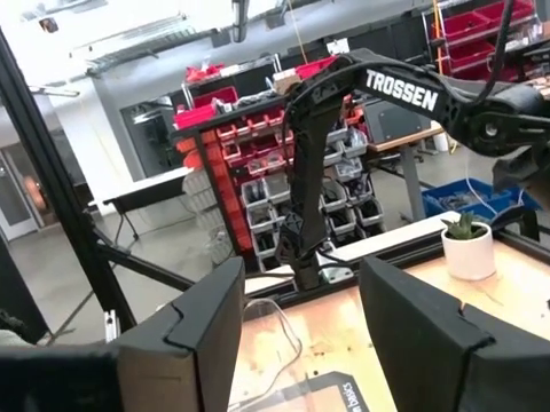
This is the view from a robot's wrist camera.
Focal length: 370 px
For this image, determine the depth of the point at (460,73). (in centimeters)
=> about 445.7 cm
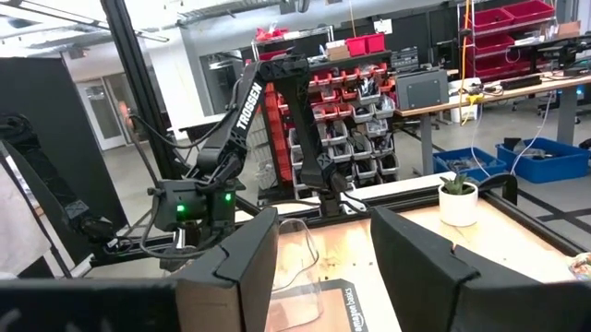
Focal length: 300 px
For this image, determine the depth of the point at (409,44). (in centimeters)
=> about 433.1 cm
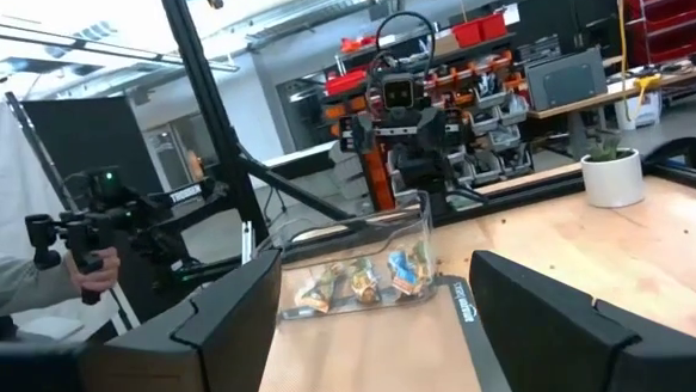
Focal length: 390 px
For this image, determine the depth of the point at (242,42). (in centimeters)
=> about 498.2 cm
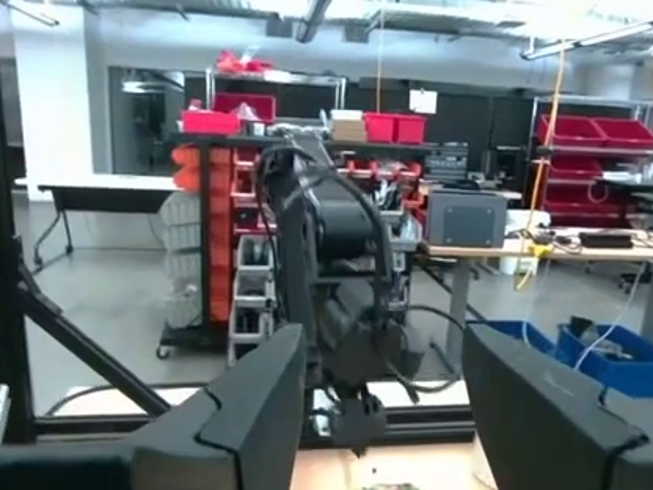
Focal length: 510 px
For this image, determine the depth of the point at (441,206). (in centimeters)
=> about 230.7 cm
